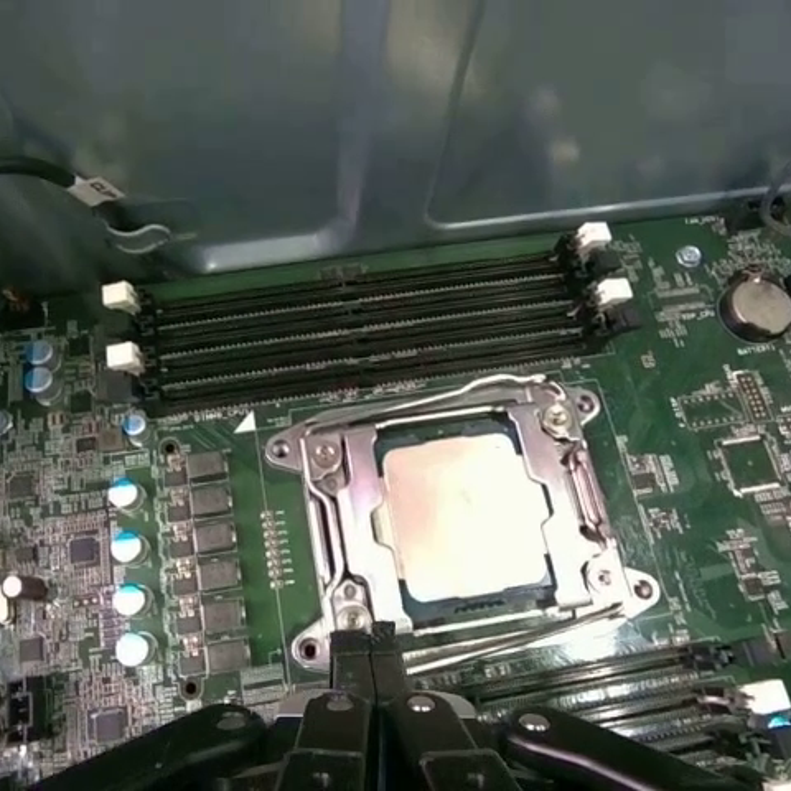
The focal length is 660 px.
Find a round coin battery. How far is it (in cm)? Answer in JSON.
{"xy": [755, 302], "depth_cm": 20.9}
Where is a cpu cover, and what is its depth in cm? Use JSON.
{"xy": [355, 505], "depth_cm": 18.2}
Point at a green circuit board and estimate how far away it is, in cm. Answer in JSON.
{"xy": [50, 495], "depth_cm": 18.7}
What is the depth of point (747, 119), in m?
0.188
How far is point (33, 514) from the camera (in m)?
0.184
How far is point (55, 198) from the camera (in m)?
0.172
